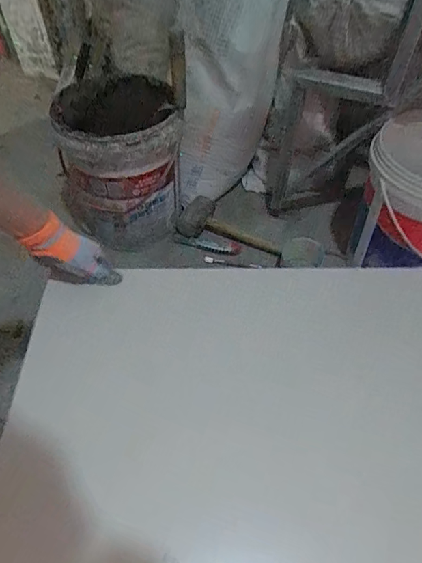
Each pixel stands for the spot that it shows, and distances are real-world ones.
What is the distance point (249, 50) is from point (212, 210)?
0.397 metres

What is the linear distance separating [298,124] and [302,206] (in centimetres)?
23.6

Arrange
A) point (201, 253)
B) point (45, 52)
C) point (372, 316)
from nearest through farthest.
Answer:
1. point (372, 316)
2. point (201, 253)
3. point (45, 52)

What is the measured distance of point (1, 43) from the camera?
4.926ft

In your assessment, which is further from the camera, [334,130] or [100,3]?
[100,3]

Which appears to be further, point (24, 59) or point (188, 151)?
point (24, 59)

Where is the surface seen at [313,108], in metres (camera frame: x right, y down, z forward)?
(0.230, -0.385, 0.933)

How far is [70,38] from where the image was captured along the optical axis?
134.1 centimetres

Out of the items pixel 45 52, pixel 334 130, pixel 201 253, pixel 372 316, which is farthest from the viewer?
pixel 45 52

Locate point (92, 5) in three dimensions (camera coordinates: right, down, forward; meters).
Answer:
(-0.348, -0.812, 1.228)

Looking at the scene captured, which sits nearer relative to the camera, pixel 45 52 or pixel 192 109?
pixel 192 109

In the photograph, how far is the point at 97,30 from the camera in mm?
1256

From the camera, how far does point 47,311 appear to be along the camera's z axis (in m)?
0.710

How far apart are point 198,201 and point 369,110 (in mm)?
471

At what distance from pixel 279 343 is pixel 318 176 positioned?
25.16 inches

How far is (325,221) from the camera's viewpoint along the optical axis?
1130mm

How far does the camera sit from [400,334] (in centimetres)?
51.9

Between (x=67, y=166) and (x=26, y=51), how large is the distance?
0.763m

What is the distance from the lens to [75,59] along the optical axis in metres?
1.369

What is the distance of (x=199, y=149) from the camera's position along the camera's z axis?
1137mm

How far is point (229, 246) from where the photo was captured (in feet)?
3.616

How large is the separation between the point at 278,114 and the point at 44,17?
0.919 metres

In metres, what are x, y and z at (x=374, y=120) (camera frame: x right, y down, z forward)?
(0.330, -0.324, 0.842)
